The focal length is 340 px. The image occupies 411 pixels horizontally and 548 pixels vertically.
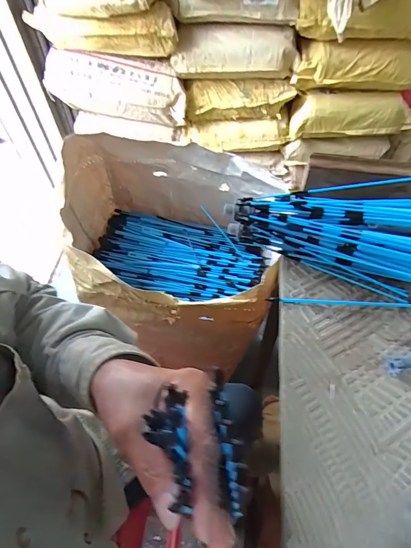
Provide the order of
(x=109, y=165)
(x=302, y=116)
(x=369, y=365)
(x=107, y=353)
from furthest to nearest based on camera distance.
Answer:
(x=302, y=116) > (x=109, y=165) > (x=369, y=365) > (x=107, y=353)

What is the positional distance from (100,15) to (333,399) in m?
1.21

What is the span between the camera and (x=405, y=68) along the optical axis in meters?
1.10

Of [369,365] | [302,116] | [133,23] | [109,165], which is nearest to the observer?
[369,365]

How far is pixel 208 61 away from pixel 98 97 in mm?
398

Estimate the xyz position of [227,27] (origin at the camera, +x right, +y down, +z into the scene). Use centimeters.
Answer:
(7.7, -74.7, 114.0)

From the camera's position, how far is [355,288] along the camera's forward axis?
400 mm

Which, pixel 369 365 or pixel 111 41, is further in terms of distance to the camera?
pixel 111 41

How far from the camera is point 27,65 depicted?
4.024 ft

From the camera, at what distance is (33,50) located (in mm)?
1208

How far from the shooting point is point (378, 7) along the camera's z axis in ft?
3.12

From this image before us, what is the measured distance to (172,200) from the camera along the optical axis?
78.6cm

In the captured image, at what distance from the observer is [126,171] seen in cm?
72.1

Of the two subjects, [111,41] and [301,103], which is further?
[301,103]

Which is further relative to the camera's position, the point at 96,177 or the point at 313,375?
the point at 96,177

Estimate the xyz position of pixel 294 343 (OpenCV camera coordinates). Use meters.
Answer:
(0.100, 0.079, 0.360)

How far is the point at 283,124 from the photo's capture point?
1306 mm

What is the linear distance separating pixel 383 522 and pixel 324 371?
140 mm

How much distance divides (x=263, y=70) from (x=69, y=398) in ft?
4.06

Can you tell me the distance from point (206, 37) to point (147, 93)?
10.03 inches

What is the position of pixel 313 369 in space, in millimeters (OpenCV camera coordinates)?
(116, 103, 340)

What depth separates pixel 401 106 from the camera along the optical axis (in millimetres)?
1219

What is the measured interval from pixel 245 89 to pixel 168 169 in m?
0.71
